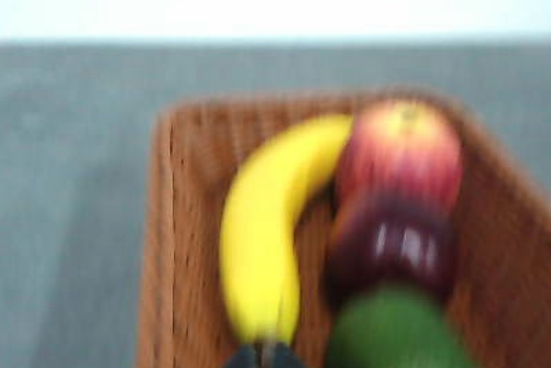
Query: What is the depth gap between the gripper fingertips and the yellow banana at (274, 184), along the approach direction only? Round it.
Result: About 22 cm.
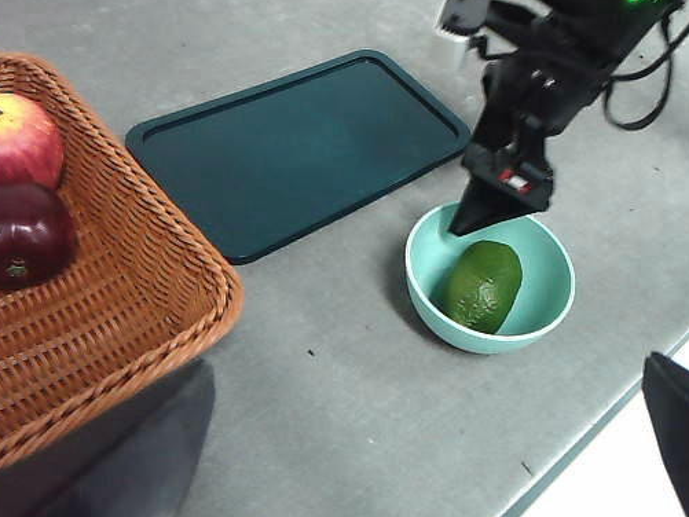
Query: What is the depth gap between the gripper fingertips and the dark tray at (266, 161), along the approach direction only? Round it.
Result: About 40 cm.
